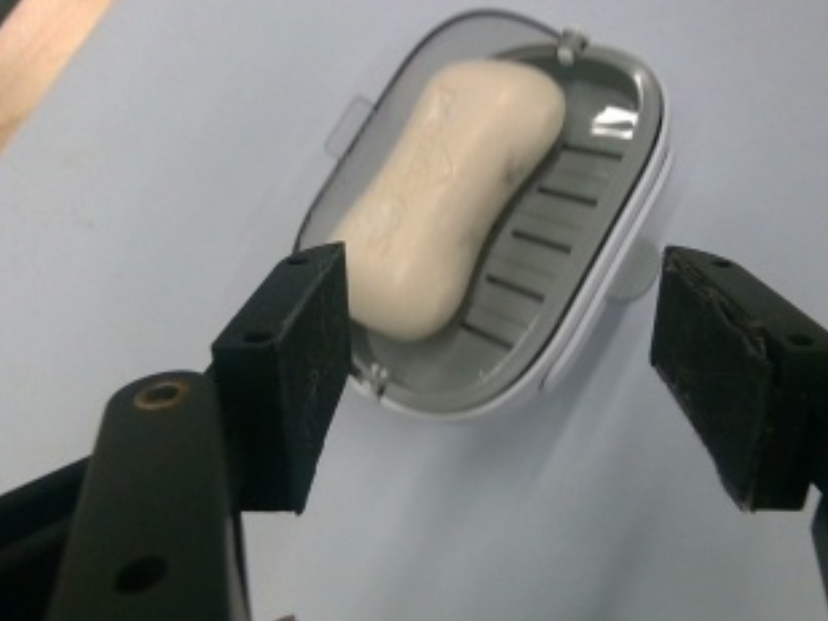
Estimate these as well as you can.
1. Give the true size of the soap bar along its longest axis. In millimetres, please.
90 mm
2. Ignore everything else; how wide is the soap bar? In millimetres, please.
39 mm
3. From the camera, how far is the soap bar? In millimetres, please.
171 mm
